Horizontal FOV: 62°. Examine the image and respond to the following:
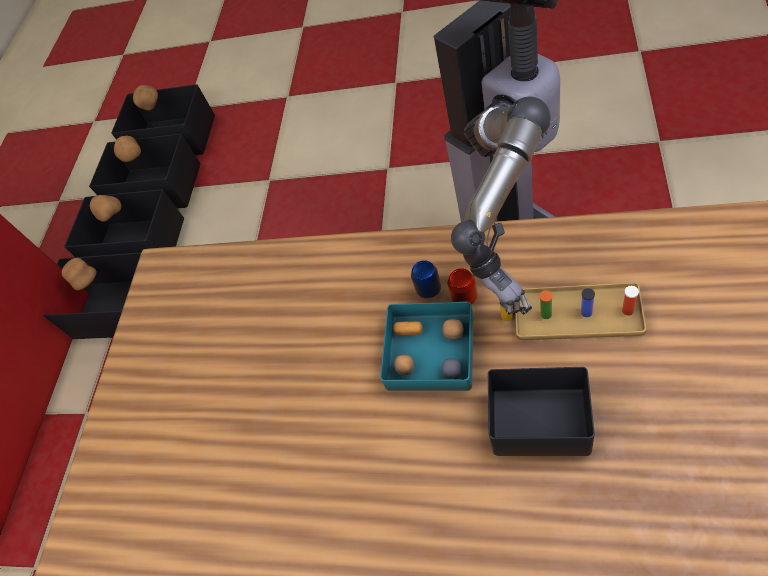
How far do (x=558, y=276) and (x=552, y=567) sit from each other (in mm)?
657

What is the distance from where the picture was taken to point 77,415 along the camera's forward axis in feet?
8.72

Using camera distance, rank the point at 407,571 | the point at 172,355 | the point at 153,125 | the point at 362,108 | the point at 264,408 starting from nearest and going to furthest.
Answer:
the point at 407,571 → the point at 264,408 → the point at 172,355 → the point at 362,108 → the point at 153,125

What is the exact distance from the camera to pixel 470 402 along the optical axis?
56.09 inches

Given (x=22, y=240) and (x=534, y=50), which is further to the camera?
(x=22, y=240)

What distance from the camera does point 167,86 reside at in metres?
3.77

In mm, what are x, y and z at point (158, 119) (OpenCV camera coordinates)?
(-1260, -941, 3586)

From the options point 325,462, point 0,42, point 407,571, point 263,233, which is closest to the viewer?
point 407,571

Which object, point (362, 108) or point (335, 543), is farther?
point (362, 108)

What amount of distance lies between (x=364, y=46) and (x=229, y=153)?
3.204ft

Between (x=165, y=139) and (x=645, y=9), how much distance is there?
8.197 ft

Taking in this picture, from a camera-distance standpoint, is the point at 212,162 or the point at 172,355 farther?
the point at 212,162

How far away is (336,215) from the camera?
294.2 centimetres

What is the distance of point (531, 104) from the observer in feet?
4.35

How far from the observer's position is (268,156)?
325.6cm

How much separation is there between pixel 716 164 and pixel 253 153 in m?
2.15

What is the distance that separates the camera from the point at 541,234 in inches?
63.93

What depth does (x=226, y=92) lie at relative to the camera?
11.869 ft

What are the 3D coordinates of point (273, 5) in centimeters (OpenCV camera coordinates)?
(-68.7, -175.6, 399.1)

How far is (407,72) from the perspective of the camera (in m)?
3.37

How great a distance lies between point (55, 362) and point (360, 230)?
143.6cm

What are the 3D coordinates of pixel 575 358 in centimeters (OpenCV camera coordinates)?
(42.6, 15.7, 142.7)

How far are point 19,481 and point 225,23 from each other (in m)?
2.86
